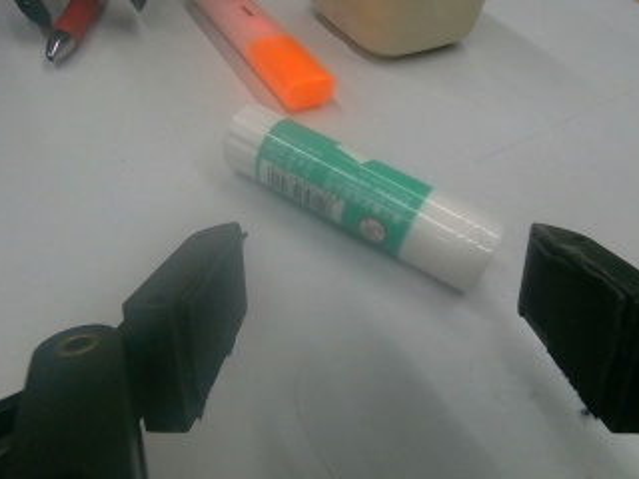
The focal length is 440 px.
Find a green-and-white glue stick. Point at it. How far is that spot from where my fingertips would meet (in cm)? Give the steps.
Where the fingertips would meet: pixel (383, 264), depth ≈ 11.2 cm
Green-and-white glue stick: pixel (360, 196), depth ≈ 13.6 cm
Forward = object depth - fingertip depth = 13.6 - 11.2 = 2.4 cm
Right of the fingertips ≈ -0.5 cm
Down from the fingertips ≈ -2.0 cm
Straight-line distance = √(forward² + right² + down²) = √(2.4² + (-0.5)² + (-2.0)²) = 3.2 cm
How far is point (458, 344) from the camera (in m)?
0.133
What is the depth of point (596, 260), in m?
0.080
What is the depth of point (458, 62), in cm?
24.6
